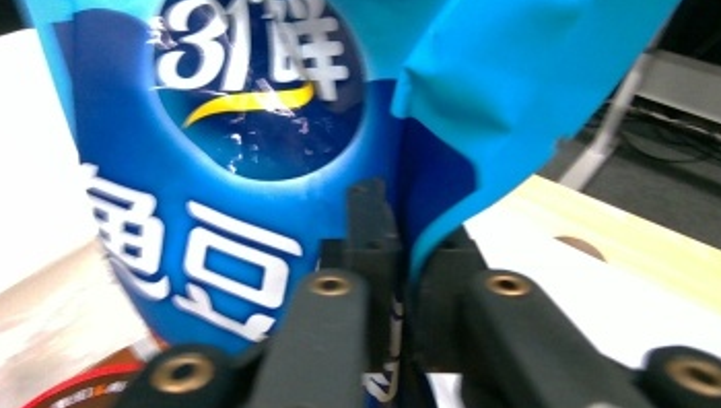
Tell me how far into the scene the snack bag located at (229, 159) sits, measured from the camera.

about 0.124 m

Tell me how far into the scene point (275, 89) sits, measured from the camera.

about 0.132 m

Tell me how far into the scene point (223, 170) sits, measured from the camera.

about 0.126 m

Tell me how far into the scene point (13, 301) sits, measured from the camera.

about 0.283 m

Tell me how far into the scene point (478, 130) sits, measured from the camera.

about 0.081 m

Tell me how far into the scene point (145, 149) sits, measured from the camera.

about 0.130 m

